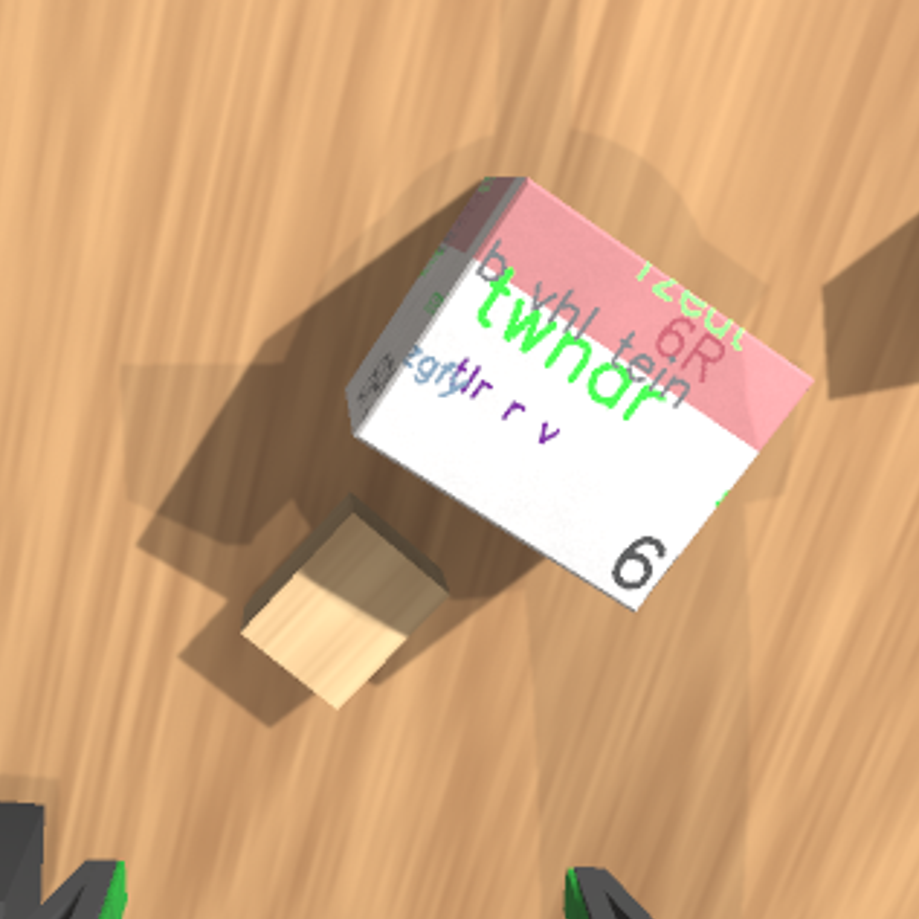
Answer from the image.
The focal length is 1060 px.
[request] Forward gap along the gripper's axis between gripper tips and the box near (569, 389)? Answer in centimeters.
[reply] about 6 centimeters
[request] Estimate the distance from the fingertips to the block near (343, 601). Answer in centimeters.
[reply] about 9 centimeters
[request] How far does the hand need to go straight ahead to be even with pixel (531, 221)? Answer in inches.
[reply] about 2 inches
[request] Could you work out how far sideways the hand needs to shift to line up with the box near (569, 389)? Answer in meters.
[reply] right 0.04 meters
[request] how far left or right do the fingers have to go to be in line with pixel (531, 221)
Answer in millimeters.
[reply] right 33 millimeters
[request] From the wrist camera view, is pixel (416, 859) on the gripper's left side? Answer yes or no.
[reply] no
